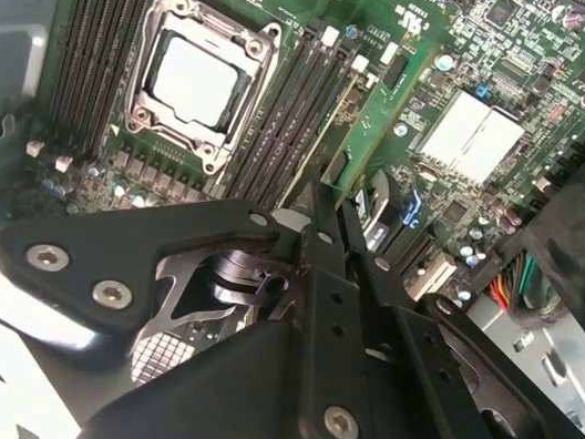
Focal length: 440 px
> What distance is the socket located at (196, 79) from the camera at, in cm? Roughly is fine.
Depth: 26 centimetres.
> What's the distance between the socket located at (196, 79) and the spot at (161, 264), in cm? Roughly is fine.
They're about 20 centimetres apart.
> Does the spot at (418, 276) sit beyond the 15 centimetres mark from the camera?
yep
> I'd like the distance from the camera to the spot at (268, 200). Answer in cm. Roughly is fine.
It's about 30 centimetres away.
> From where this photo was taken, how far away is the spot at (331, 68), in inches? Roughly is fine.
10 inches from the camera.
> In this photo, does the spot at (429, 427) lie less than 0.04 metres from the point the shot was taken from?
nope
